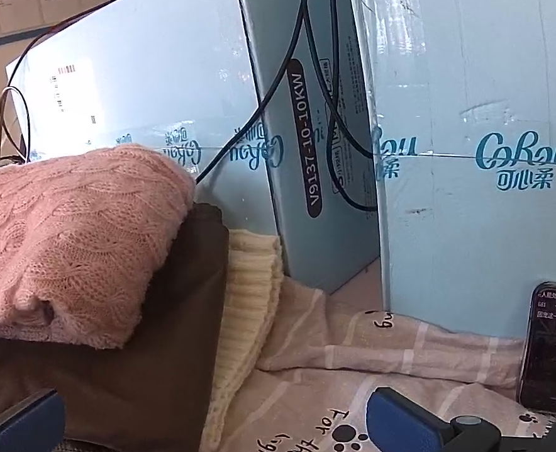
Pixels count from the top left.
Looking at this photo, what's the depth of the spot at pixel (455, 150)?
0.237 metres
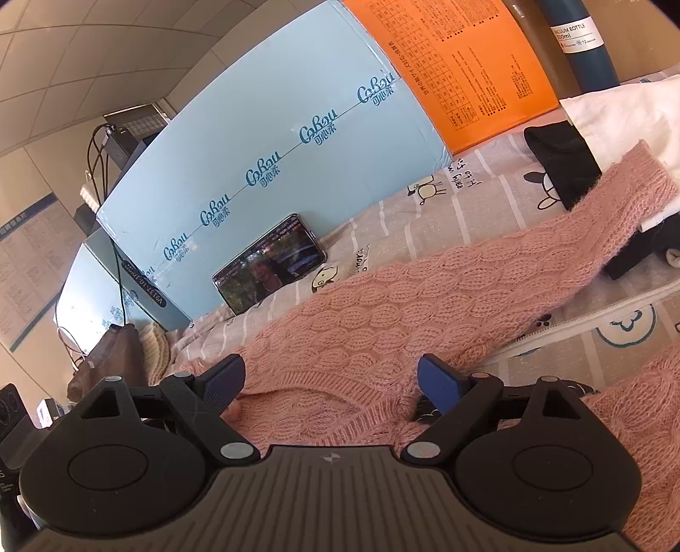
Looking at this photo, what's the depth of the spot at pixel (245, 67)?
0.308 metres
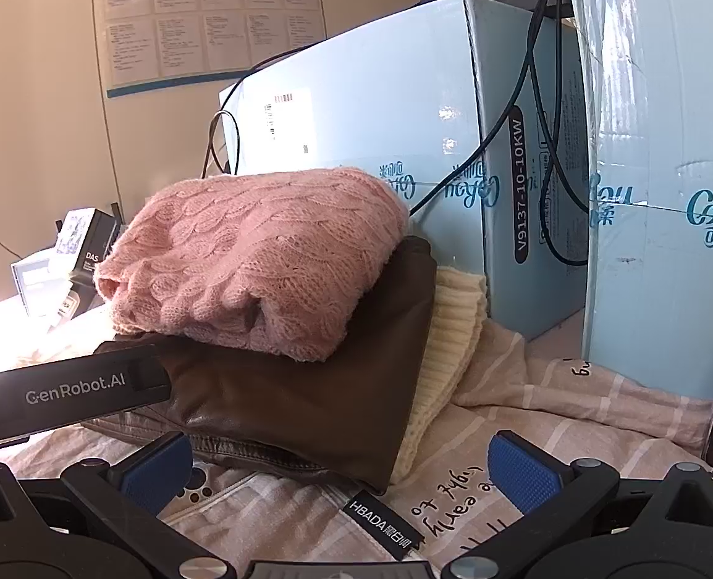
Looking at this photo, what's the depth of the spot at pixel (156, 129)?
1.761 metres
